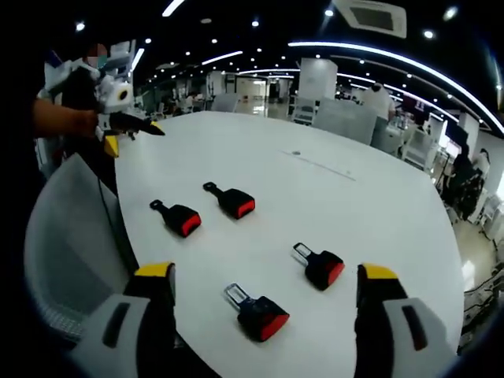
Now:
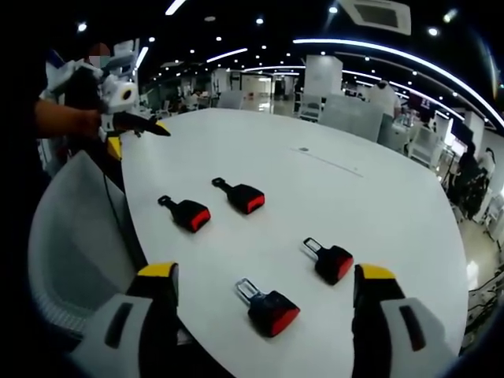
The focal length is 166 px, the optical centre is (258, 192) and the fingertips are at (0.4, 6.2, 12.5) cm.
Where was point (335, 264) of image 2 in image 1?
[325, 269]
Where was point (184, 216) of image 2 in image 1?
[175, 221]
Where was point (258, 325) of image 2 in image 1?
[248, 330]
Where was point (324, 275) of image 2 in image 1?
[313, 280]
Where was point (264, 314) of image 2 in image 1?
[254, 319]
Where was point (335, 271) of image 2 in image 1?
[325, 276]
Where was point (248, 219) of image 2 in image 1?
[238, 224]
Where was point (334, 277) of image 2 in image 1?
[324, 283]
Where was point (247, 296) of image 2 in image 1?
[237, 301]
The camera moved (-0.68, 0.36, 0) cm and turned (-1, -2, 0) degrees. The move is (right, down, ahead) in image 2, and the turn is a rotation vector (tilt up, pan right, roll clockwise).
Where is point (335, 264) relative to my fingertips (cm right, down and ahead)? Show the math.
Same point in image 1: (325, 269)
Lens distortion: too large to triangulate
Estimated depth ≈ 19.8 cm
Right of the camera ≈ 10.7 cm
Down from the camera ≈ 10.0 cm
Offset = (right, down, depth) - fingertips = (10.7, 10.0, 19.8) - (0.4, 6.2, 12.5) = (10.3, 3.8, 7.3) cm
Between the fingers? no
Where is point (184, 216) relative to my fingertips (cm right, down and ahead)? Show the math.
Same point in image 1: (175, 221)
Lens distortion: small
Corrected for the turn = (175, 221) rotated by (1, 2, 0) degrees = (182, 218)
Parallax in x = 182 - 184 = -2 px, too small to triangulate
Estimated depth ≈ 27.2 cm
Right of the camera ≈ -13.0 cm
Down from the camera ≈ 4.4 cm
Offset = (right, down, depth) - fingertips = (-13.0, 4.4, 27.2) - (0.4, 6.2, 12.5) = (-13.4, -1.8, 14.7) cm
Between the fingers? no
